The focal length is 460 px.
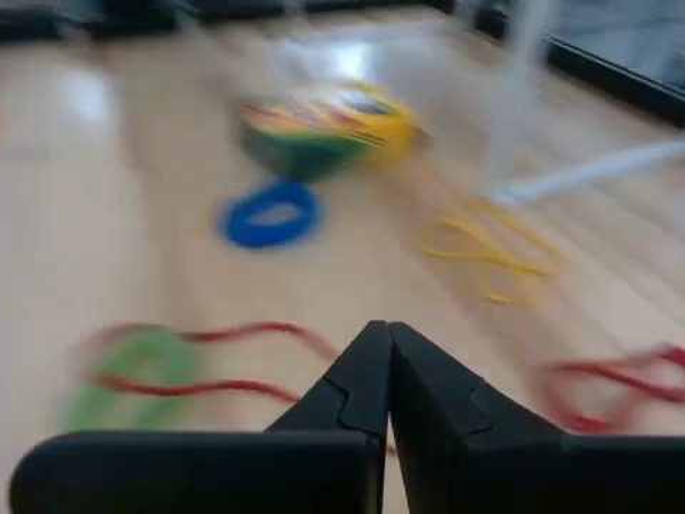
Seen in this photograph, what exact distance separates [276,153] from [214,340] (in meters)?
0.122

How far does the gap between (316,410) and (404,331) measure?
3.9cm

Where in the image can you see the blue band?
(269, 214)

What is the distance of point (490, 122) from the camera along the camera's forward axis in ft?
1.174

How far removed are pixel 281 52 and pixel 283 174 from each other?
235 mm

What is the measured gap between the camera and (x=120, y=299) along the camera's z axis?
0.695 feet

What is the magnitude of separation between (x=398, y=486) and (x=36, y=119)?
350mm

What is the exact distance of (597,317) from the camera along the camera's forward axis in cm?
21.1

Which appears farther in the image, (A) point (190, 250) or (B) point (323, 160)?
(B) point (323, 160)

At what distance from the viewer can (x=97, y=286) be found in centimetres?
21.8

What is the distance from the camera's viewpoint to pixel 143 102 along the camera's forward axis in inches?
14.27

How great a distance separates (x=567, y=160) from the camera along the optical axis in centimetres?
31.7

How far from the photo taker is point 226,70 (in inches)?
16.32

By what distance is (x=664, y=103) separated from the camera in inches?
14.47

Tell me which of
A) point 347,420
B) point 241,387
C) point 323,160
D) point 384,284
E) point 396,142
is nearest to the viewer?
point 347,420

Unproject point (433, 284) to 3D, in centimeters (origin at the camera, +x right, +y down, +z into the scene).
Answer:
(4.4, 1.4, 22.4)

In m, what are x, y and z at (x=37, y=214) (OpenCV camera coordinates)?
(-0.167, -0.023, 0.255)

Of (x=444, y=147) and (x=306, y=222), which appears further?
(x=444, y=147)
